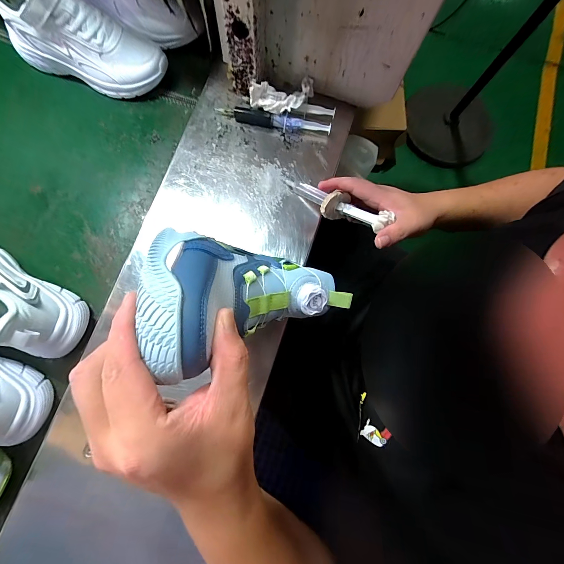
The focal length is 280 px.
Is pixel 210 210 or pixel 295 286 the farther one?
pixel 210 210

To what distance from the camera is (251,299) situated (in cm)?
22.1

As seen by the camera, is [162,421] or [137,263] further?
[137,263]

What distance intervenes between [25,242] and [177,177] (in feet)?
0.795

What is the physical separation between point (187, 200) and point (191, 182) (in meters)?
0.027

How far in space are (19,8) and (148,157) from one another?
24.2 centimetres

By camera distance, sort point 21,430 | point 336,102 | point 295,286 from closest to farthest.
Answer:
1. point 295,286
2. point 21,430
3. point 336,102

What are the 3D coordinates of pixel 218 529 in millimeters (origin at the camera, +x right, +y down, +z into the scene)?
(-37, 145, 165)

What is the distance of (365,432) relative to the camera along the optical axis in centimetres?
26.8

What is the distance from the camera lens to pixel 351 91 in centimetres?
42.5

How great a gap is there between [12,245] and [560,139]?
224.1 cm

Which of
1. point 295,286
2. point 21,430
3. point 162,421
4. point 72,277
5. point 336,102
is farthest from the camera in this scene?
point 336,102

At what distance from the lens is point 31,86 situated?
18.12 inches

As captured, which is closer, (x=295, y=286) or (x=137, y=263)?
(x=295, y=286)

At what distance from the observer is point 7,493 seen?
372 mm

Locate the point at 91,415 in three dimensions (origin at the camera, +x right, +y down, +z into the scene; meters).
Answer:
(-0.095, 0.067, 0.141)

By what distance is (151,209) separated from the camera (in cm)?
41.7

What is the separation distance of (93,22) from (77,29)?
0.024 meters

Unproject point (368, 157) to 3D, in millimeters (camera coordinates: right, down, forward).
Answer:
(310, -446, 1011)

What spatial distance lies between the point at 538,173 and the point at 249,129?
398 mm

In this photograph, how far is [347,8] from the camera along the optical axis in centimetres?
32.6

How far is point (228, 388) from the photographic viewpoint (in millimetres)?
158

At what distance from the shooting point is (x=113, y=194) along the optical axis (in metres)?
0.444
